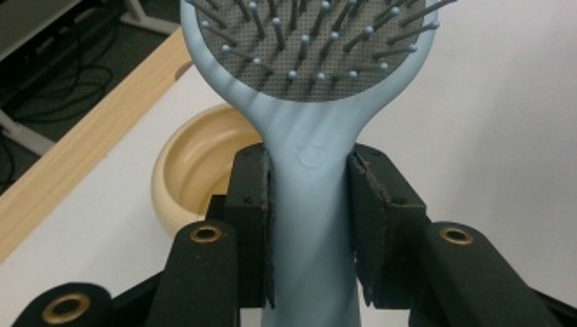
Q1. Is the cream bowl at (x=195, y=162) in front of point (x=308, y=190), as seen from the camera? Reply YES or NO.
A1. NO

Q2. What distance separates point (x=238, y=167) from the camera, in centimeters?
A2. 9.2 centimeters

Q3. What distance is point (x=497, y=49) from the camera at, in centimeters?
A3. 36.9 centimeters

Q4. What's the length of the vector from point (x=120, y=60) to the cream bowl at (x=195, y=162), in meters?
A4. 1.613 meters

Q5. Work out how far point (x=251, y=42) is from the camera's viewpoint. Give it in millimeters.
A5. 93 millimeters

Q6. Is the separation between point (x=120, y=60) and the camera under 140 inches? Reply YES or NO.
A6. YES

